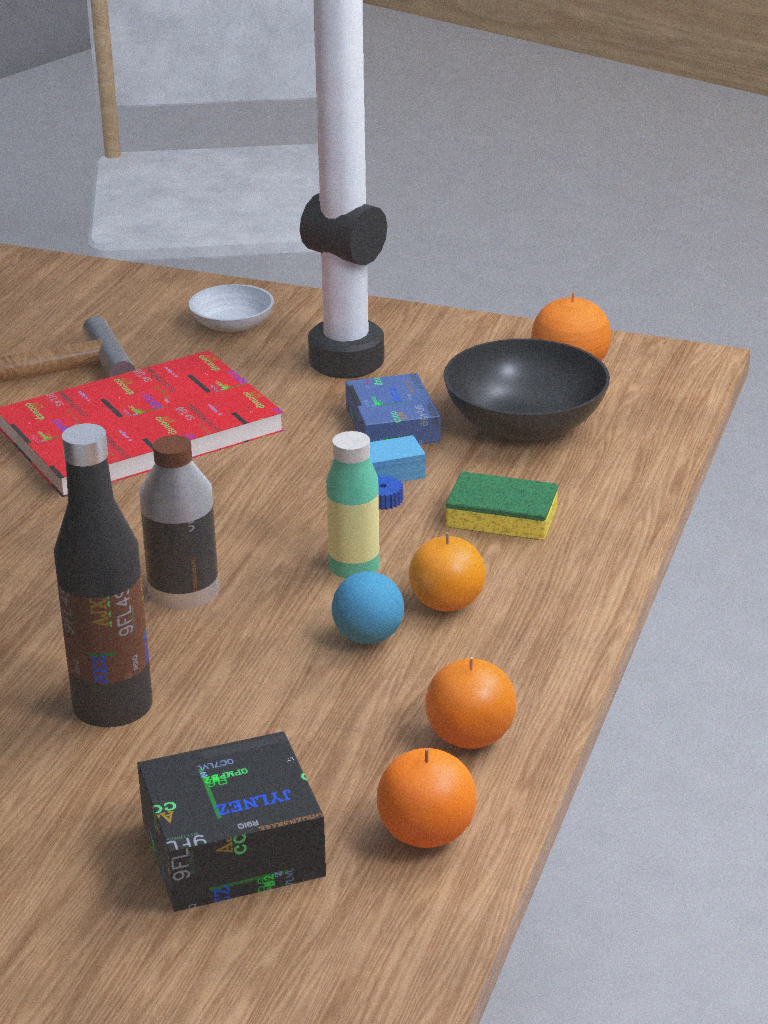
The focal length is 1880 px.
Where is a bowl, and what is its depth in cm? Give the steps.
Location: (231, 307)
Edge pixels: (190, 308), (271, 308)
Apparent size = 271 - 190 = 81 px
Physical size ≈ 8.5 cm
Depth = focal length × physical size / apparent size = 1880 × 8.5 / 81 = 197.3 cm
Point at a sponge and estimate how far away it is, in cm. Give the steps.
Location: (501, 505)
Edge pixels: (448, 498), (554, 512)
Apparent size = √((554 - 448)² + (512 - 498)²) = 107 px
Physical size ≈ 9.2 cm
Depth = focal length × physical size / apparent size = 1880 × 9.2 / 107 = 161.6 cm
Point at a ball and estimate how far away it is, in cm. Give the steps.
Location: (367, 607)
Edge pixels: (367, 571), (367, 643)
Apparent size = 643 - 571 = 72 px
Physical size ≈ 5.6 cm
Depth = focal length × physical size / apparent size = 1880 × 5.6 / 72 = 146.2 cm
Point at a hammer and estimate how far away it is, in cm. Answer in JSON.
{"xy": [71, 355], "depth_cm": 186.7}
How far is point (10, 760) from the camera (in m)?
1.357
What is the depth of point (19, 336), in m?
1.950
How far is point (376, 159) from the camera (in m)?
4.509
